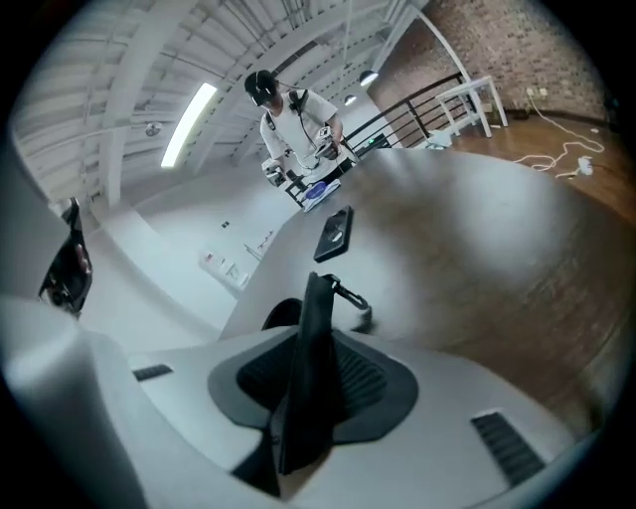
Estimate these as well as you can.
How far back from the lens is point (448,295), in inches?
3.8 in.
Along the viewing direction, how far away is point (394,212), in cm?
23.6 cm.
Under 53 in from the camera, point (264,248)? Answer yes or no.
No.
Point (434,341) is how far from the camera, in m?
0.083 m.
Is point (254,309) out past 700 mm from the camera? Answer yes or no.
No.
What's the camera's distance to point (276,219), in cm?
430.4 cm.
